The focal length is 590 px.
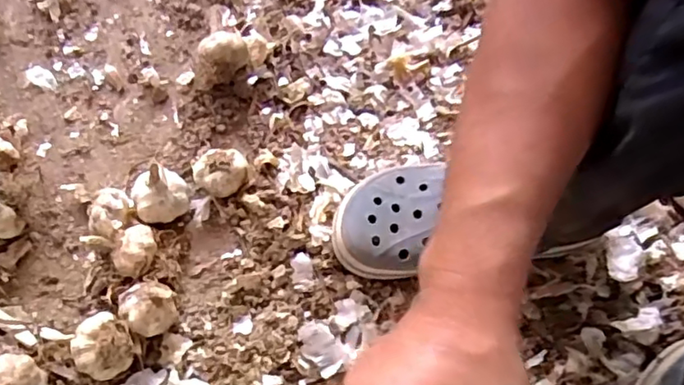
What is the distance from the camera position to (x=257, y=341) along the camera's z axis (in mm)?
551

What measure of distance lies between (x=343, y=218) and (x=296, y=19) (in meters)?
0.271

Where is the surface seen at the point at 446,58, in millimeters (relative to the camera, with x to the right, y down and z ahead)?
(115, -152, 715)

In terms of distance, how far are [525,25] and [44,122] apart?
513 millimetres

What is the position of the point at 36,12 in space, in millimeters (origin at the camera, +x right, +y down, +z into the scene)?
(-368, -218, 672)

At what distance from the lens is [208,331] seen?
0.551 metres

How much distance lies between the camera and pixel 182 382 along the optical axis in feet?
1.708

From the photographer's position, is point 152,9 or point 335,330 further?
point 152,9

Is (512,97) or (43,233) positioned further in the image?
(43,233)

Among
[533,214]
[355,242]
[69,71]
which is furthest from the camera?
[69,71]

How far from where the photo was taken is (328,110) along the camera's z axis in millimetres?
665

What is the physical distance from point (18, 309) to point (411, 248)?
1.256ft

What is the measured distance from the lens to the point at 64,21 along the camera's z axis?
2.214ft

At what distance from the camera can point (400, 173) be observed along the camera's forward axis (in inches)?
23.87

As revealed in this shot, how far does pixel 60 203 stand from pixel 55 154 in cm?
6.3

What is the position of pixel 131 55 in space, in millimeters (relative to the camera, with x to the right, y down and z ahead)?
(-248, -162, 675)

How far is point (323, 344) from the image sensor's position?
1.807ft

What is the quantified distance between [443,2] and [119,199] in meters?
0.444

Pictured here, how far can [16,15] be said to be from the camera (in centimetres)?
67.4

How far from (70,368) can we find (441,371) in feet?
1.253

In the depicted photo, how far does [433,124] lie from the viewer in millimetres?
683

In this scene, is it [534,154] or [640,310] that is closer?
[534,154]

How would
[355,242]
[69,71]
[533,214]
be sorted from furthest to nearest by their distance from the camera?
[69,71], [355,242], [533,214]
